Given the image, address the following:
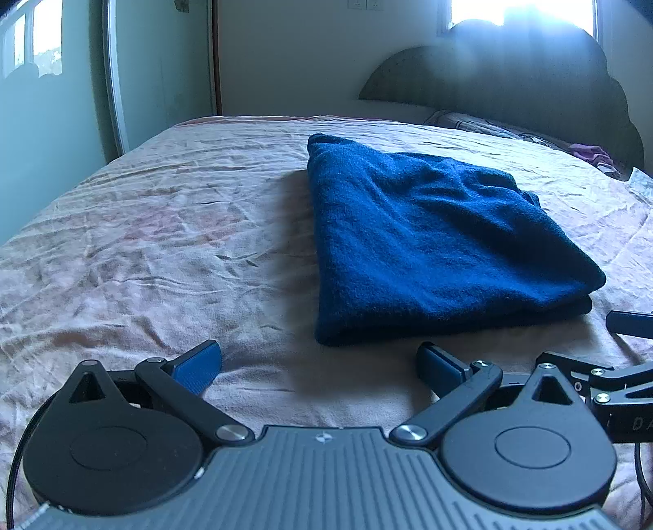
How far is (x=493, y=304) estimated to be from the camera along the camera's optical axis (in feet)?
0.462

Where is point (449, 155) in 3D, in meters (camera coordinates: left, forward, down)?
(-0.210, 0.443, -0.196)

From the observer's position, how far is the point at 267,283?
0.590 ft

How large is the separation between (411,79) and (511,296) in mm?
1434

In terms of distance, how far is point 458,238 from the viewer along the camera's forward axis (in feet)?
0.632

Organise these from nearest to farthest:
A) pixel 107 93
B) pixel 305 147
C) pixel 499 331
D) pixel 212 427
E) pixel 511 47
pixel 212 427
pixel 499 331
pixel 305 147
pixel 107 93
pixel 511 47

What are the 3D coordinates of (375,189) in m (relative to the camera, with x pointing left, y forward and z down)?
(-0.039, 0.216, -0.062)

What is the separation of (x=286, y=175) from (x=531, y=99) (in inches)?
63.30

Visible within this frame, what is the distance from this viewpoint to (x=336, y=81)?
4.052 feet

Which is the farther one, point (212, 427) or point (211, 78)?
point (211, 78)

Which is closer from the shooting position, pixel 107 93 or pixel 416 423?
pixel 416 423

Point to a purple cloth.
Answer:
(588, 153)

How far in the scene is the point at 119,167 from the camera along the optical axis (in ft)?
1.261

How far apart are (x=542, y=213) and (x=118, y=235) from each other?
0.352 meters

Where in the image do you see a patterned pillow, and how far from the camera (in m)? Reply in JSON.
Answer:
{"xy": [482, 126], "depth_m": 0.884}

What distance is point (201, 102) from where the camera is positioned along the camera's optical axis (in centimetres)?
119.5

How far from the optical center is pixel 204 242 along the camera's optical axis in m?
0.215

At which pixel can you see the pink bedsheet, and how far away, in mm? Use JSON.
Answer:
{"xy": [163, 245], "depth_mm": 210}

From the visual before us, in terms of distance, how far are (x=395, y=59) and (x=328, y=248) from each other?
1.431 m

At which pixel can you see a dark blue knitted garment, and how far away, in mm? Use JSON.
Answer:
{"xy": [429, 241], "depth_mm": 192}

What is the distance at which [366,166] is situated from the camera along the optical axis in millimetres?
233
